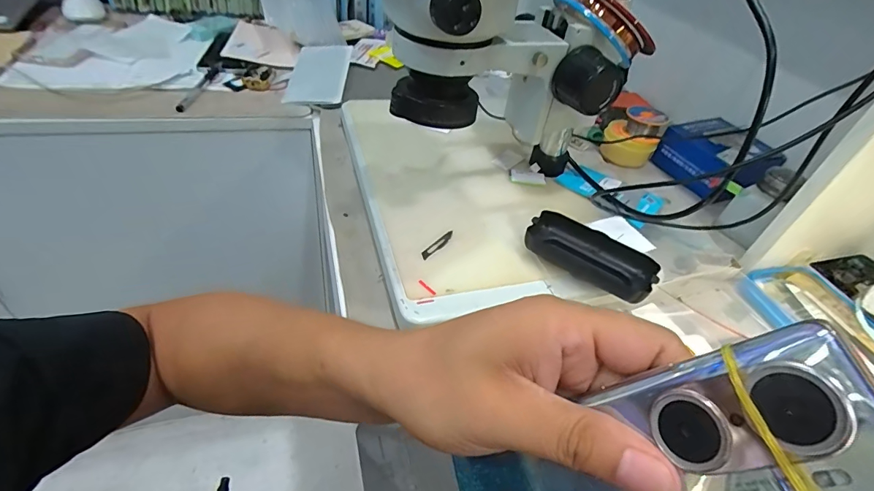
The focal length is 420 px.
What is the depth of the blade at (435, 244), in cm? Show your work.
Edge pixels: (421, 257), (453, 232)
Actual size ≈ 3.6 cm
Size in the image = √((453 - 421)² + (257 - 232)²) = 41 px
Depth = focal length · actual size / size in the image = 420 · 3.6 / 41 = 36.9 cm
